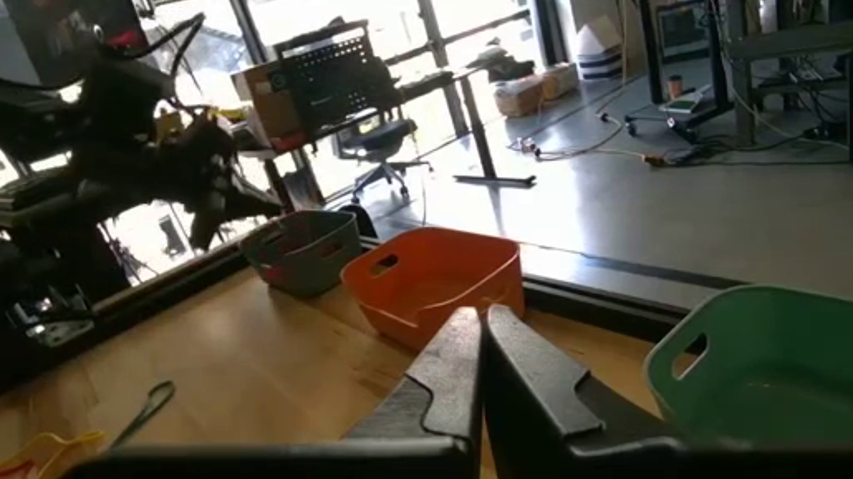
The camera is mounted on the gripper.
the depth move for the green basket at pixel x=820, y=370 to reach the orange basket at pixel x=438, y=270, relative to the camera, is farther
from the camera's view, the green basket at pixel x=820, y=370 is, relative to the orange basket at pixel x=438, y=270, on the right.
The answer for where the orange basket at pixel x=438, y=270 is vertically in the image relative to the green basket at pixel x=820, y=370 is up.
